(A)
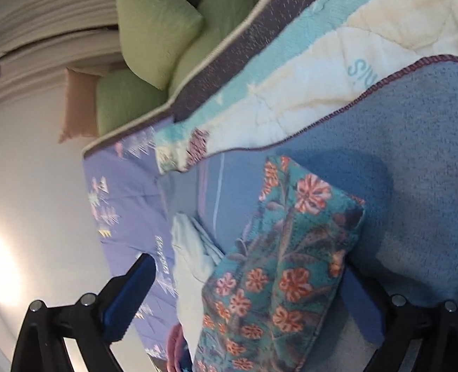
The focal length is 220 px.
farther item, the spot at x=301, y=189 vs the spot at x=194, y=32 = the spot at x=194, y=32
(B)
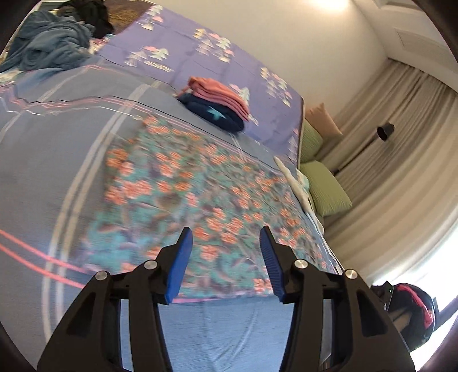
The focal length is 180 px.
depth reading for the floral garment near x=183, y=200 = 9 inches
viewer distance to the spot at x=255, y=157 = 21 inches
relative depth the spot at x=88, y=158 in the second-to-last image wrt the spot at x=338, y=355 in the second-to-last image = 37 inches
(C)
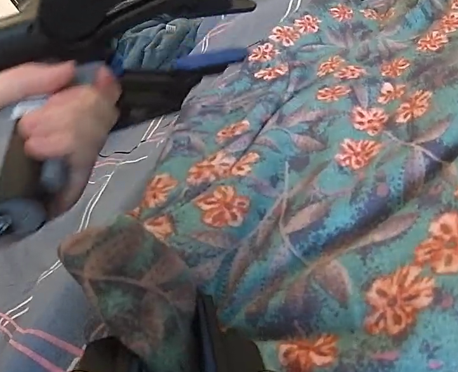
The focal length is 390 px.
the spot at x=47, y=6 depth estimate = 7 inches
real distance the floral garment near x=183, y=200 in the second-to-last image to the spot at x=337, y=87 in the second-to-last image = 75 inches
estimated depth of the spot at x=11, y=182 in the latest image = 6 inches
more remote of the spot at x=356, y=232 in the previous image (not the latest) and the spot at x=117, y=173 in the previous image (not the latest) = the spot at x=356, y=232 in the previous image (not the latest)
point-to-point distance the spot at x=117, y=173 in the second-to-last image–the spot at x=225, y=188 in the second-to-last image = 7 inches
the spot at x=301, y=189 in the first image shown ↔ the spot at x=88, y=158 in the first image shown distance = 49 inches
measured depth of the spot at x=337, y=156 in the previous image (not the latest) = 57 inches
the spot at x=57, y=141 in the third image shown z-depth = 7 inches
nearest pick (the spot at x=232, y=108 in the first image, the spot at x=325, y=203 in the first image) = the spot at x=325, y=203 in the first image
